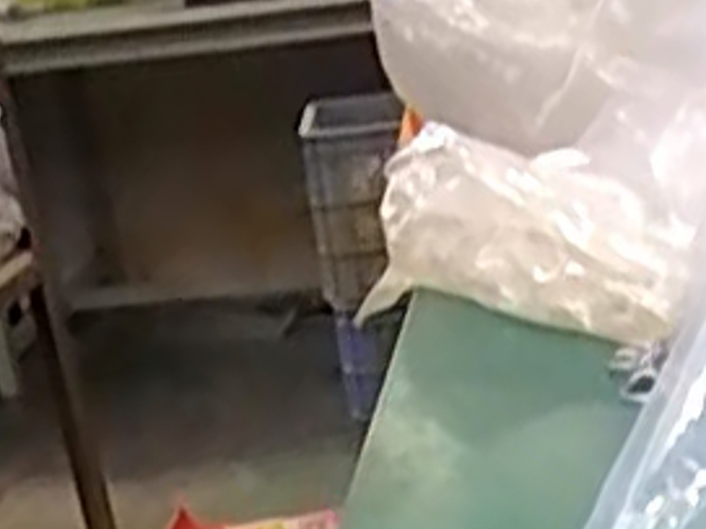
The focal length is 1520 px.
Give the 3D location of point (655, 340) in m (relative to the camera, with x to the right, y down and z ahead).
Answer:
(0.140, 0.035, 0.697)

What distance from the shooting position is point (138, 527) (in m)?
2.57

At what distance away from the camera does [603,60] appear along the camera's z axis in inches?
39.65

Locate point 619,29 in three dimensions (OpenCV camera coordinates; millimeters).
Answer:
(178, -157, 1016)

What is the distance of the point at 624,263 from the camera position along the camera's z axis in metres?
0.76

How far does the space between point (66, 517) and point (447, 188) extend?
213.2 centimetres

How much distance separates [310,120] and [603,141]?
5.870ft

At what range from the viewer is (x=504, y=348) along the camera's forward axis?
0.79 m

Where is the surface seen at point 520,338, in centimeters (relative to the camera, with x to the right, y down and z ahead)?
(8.7, 3.8, 78.7)

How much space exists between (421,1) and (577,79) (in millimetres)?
257

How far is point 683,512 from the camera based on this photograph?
46.5 cm

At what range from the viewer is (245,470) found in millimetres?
2727

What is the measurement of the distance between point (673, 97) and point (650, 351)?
22.3 centimetres

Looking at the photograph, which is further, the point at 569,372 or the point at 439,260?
the point at 439,260

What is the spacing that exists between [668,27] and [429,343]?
27.9 centimetres

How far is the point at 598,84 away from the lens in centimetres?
98.0

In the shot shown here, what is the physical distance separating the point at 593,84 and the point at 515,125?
69mm

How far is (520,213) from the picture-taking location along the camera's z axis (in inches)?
31.51

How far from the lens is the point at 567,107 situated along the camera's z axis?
3.254 feet
